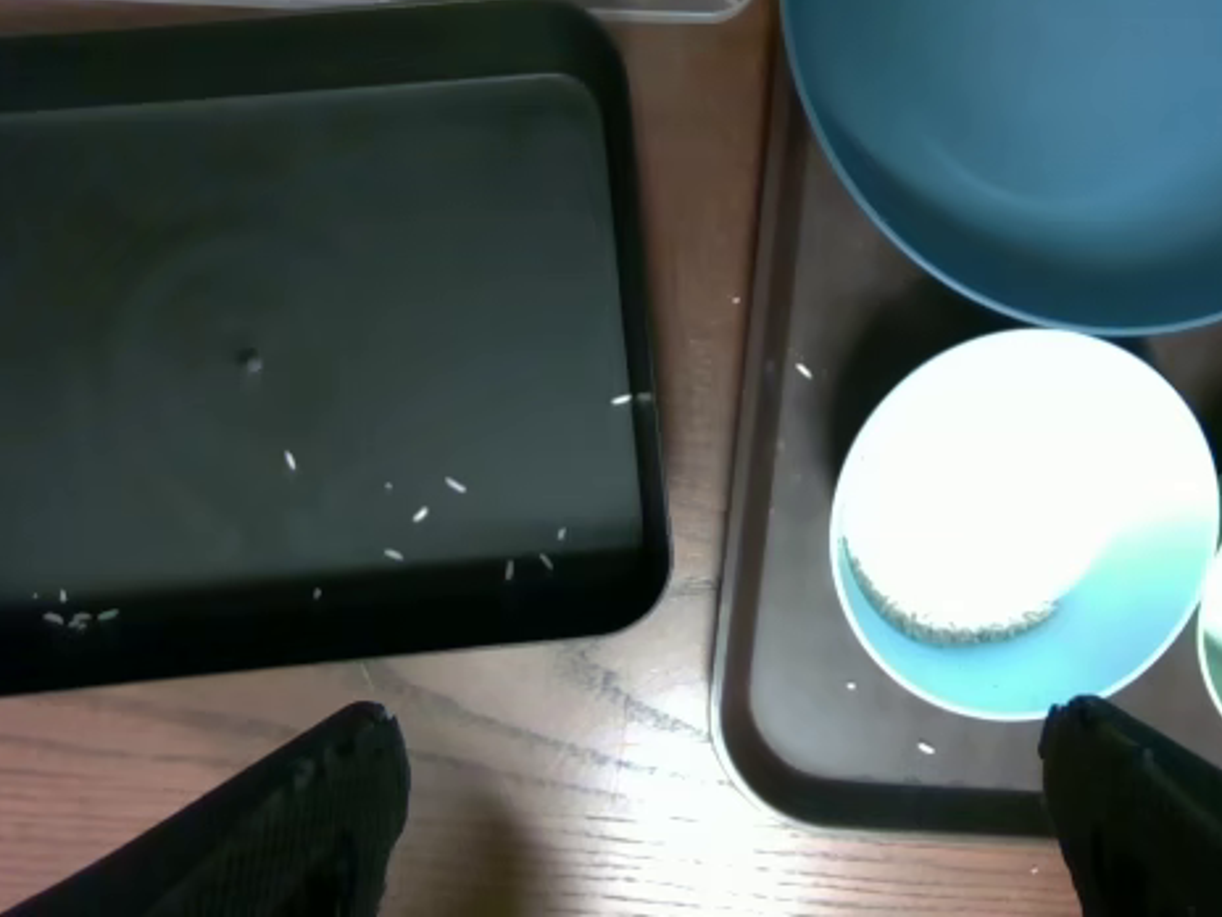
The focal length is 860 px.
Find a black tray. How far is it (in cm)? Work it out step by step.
Position in the image: (267, 314)
Endpoints: (225, 25), (272, 664)
Size in pixels = √((272 − 225)² + (664 − 25)²) = 641 px
Real size ≈ 20.3 cm
Depth = focal length × real size ÷ size in pixels = 860 × 20.3 ÷ 641 = 27.2 cm
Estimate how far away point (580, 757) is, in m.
0.31
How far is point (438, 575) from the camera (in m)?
0.30
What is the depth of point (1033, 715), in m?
0.26
